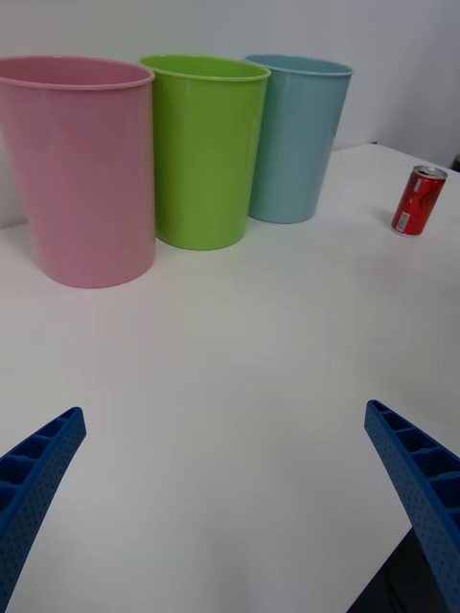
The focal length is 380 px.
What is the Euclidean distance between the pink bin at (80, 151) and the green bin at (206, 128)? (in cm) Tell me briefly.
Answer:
Approximately 15.0 cm.
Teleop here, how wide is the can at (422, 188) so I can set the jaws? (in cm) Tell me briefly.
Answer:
Maybe 5.3 cm.
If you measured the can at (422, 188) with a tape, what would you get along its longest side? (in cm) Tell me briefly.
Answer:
11.2 cm, roughly.
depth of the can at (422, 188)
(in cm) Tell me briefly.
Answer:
I'd say 58.5 cm.
